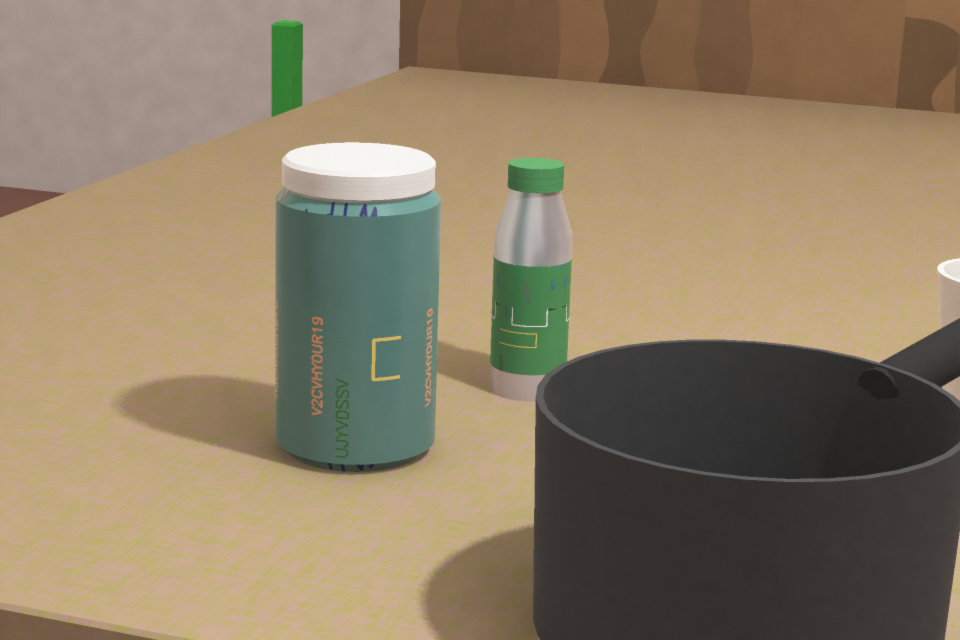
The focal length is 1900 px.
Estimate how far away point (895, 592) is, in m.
0.693
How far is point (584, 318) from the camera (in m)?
1.191
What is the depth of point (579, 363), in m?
0.793
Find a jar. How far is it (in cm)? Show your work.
Location: (356, 305)
Edge pixels: (358, 143), (358, 471)
Apparent span = 471 - 143 = 328 px
Actual span ≈ 16.0 cm
Depth = focal length · actual span / apparent span = 1900 · 16.0 / 328 = 92.7 cm
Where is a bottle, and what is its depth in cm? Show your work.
Location: (530, 280)
Edge pixels: (527, 400), (536, 158)
Apparent span = √((536 - 527)² + (400 - 158)²) = 242 px
Actual span ≈ 13.2 cm
Depth = focal length · actual span / apparent span = 1900 · 13.2 / 242 = 103.6 cm
